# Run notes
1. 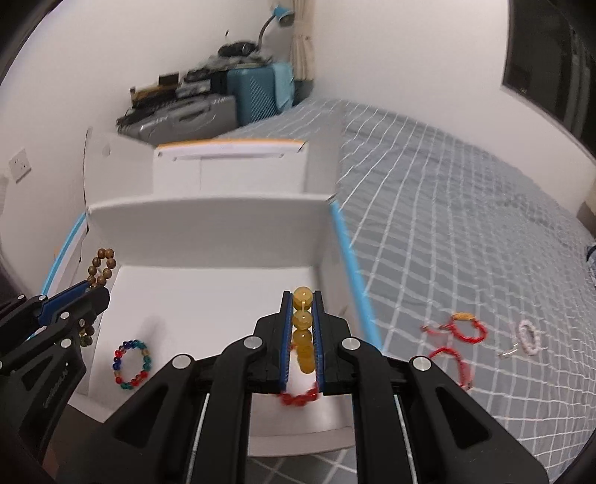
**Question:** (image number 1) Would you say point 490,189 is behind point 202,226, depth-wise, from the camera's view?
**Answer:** Yes

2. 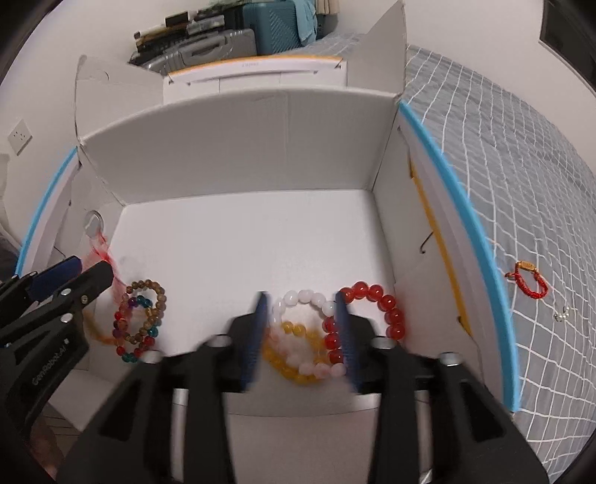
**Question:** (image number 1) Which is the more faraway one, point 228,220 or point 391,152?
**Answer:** Point 391,152

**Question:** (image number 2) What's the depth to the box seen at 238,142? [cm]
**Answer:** Approx. 19.0 cm

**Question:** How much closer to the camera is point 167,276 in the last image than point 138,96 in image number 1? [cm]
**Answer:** 33.6 cm

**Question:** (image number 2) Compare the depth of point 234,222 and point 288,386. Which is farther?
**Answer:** Point 234,222

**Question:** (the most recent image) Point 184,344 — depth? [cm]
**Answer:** Approx. 16.6 cm

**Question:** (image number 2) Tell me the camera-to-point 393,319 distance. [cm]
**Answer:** Approx. 17.4 cm

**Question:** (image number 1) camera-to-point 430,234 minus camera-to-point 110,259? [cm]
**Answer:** Approx. 29.9 cm

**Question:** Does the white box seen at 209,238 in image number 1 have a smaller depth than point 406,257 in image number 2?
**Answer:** No

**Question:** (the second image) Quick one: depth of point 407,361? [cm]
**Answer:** Approx. 6.4 cm

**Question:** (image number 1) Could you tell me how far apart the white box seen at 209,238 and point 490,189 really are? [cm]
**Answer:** Approx. 91.8 cm

